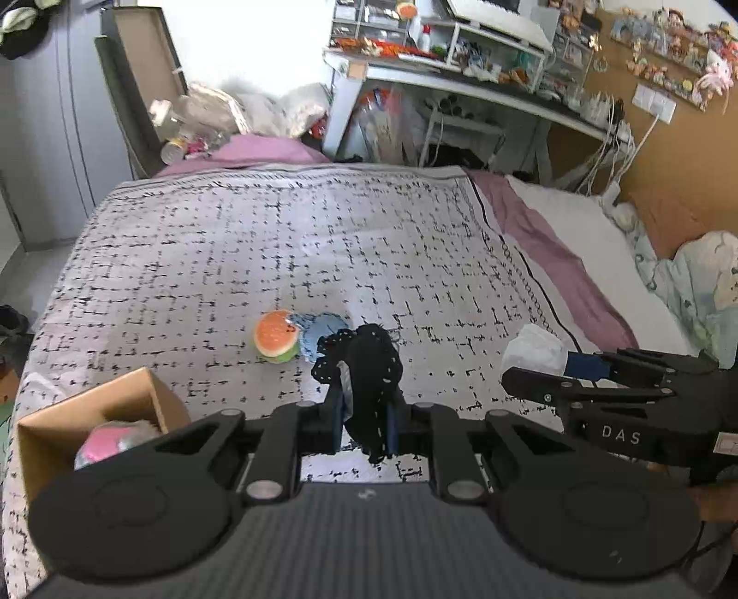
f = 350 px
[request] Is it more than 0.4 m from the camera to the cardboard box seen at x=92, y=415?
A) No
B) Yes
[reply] A
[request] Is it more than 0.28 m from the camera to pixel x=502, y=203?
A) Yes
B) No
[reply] A
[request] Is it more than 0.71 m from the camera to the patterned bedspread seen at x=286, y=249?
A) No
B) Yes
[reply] A
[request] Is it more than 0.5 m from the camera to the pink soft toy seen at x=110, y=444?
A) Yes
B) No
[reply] B
